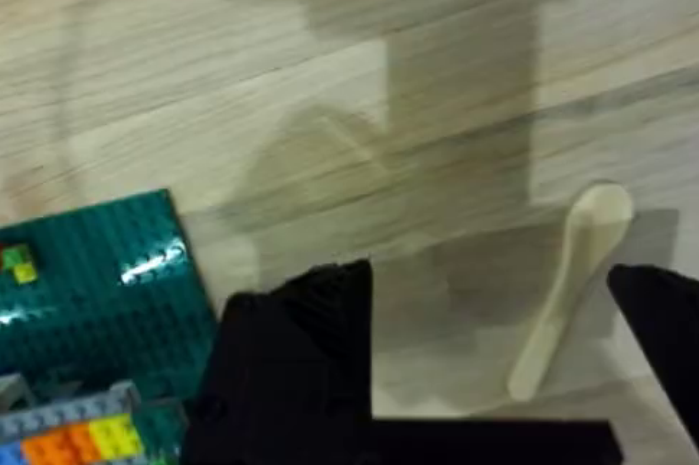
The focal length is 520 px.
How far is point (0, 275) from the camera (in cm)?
24.1
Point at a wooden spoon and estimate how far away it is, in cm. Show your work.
Pixel: (568, 287)
Edges: (518, 400), (614, 183)
Apparent span = √((614 − 518)² + (400 − 183)²) = 237 px
True span ≈ 11.3 cm
Distance = focal length × true span / apparent span = 520 × 11.3 / 237 = 24.8 cm
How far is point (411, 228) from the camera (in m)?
0.230
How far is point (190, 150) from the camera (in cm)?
22.1
